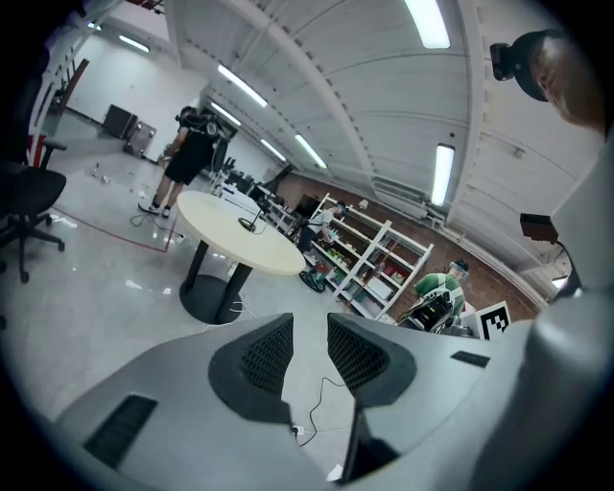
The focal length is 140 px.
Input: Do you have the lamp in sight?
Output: yes
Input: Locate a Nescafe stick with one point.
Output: no Nescafe stick visible
